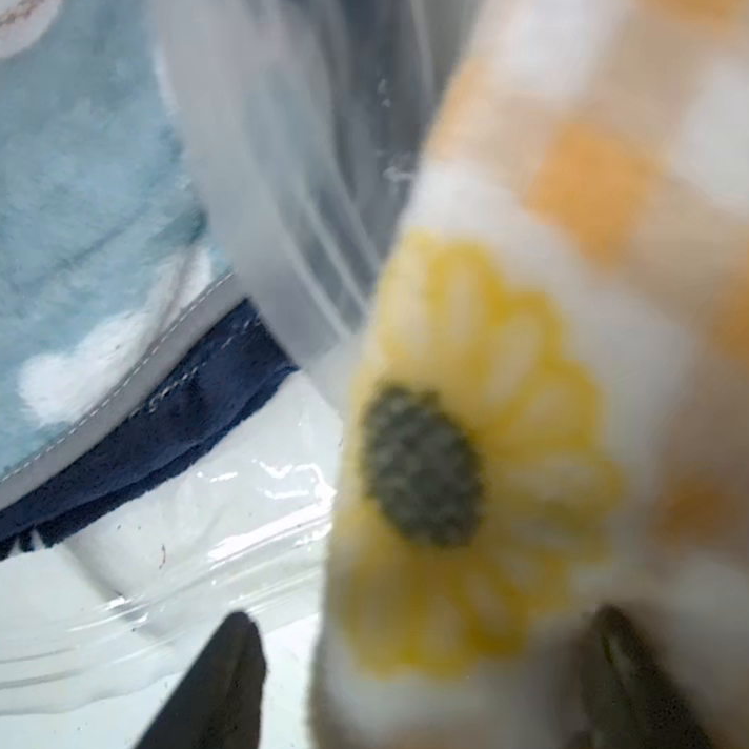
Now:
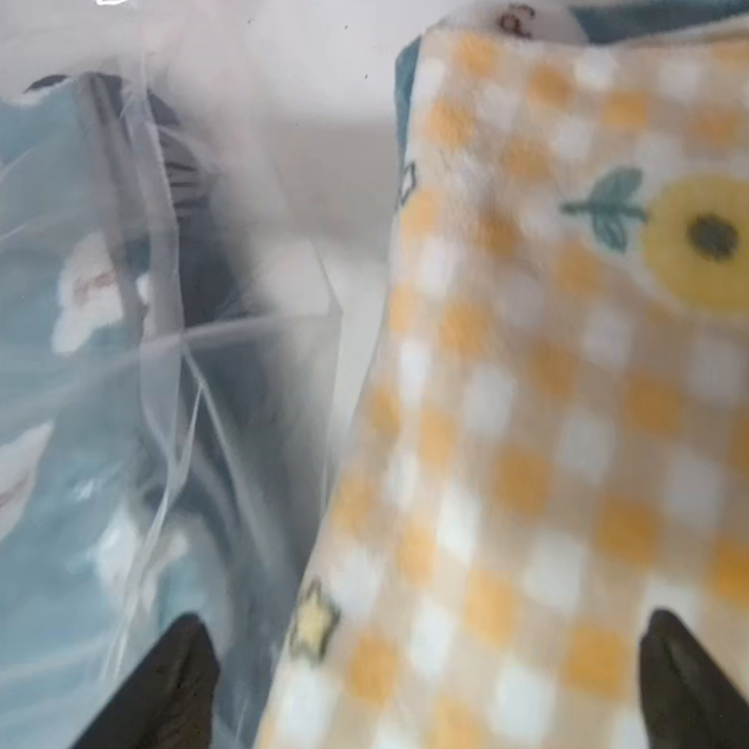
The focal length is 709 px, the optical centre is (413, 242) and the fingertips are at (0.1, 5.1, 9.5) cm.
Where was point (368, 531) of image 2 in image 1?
out of view
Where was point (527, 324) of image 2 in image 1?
out of view
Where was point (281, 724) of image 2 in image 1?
[500, 64]
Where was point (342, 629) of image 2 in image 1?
out of view
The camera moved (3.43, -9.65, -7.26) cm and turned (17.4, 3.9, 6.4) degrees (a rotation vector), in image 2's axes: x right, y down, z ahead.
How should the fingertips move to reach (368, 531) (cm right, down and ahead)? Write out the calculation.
Match in image 1: out of view, so can't triangulate
Depth by eye ≈ 17.2 cm
Right of the camera ≈ -1.1 cm
Down from the camera ≈ 6.6 cm
Offset = (right, down, depth) − fingertips = (-1.1, 6.6, 17.2) − (0.1, 5.1, 9.5) = (-1.2, 1.5, 7.7) cm
Between the fingers? no
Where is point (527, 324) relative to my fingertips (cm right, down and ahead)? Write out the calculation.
Match in image 1: out of view, so can't triangulate
Depth by eye ≈ 17.3 cm
Right of the camera = (x − centre x) × depth / focal length = (527 − 413) × 17.3 / 709 = 2.8 cm
Down from the camera = (y − centre y) × depth / focal length = (324 − 242) × 17.3 / 709 = 2.0 cm
Offset = (right, down, depth) − fingertips = (2.8, 2.0, 17.3) − (0.1, 5.1, 9.5) = (2.7, -3.1, 7.8) cm
Between the fingers? no
